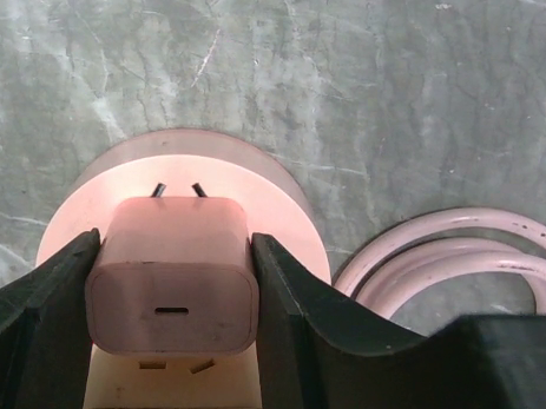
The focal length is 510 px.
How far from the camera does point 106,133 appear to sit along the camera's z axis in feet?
0.580

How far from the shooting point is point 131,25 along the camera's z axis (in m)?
0.163

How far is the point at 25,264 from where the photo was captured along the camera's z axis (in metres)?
0.194

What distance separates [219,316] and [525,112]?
0.431 feet

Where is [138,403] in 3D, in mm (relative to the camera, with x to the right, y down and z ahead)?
(-35, 52, 132)

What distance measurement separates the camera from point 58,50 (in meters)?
0.163

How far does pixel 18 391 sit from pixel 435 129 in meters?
0.159

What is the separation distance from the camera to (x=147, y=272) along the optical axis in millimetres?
122

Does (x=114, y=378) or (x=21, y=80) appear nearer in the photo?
(x=114, y=378)

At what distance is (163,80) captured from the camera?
0.562 feet

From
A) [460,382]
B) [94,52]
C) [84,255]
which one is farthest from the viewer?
[94,52]

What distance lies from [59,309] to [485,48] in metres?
0.157

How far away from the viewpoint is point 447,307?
0.722ft

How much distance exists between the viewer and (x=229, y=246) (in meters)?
0.133

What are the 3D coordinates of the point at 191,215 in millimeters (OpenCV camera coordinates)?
(-24, 3, 146)

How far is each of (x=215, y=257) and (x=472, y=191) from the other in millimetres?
115

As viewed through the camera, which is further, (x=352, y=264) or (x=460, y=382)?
(x=352, y=264)

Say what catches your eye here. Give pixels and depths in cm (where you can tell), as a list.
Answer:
- round pink socket (184, 160): 16.4 cm
- coiled pink cable (479, 255)
- cream socket block (178, 402): 13.4 cm
- white two-pin charger plug (172, 290): 12.5 cm
